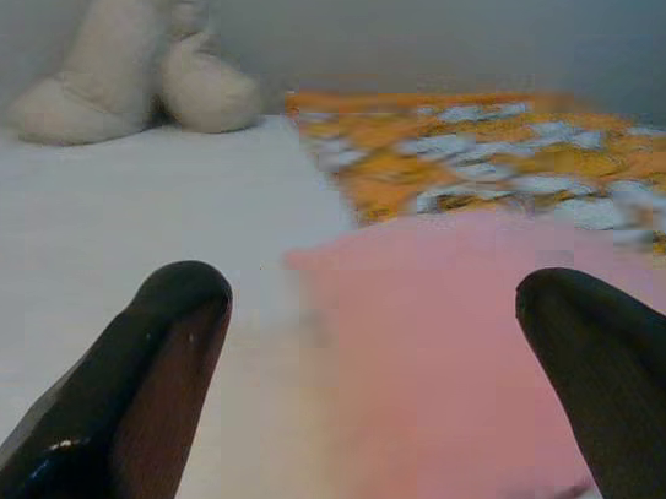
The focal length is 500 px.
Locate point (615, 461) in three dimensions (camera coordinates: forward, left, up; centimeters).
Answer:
(7.5, -4.3, -3.2)

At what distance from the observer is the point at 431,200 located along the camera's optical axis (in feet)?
2.289

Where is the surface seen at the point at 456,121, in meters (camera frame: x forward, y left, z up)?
(1.059, -0.264, 0.270)

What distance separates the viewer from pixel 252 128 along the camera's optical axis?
1.045 metres

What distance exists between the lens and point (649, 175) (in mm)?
795

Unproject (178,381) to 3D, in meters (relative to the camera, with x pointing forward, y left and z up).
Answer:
(0.077, 0.024, -0.020)

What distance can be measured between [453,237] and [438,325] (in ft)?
0.282

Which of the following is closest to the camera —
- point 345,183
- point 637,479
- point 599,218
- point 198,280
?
point 637,479

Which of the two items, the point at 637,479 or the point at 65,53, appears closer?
the point at 637,479

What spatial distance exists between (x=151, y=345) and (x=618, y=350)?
0.068 m

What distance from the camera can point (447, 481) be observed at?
0.613 feet

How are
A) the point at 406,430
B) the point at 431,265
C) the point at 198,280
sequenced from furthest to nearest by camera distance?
the point at 431,265
the point at 406,430
the point at 198,280

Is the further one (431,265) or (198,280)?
(431,265)

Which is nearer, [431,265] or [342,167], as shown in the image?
[431,265]

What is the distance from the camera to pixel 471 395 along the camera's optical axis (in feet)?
0.697

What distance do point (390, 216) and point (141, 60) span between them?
629 mm

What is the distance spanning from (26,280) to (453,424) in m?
0.494

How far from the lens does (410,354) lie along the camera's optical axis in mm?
248

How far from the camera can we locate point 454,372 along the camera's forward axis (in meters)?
0.226

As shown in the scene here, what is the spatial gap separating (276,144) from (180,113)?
0.222m

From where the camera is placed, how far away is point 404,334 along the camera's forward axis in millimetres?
263

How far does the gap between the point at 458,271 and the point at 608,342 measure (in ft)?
0.706

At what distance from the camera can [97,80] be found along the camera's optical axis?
951 mm
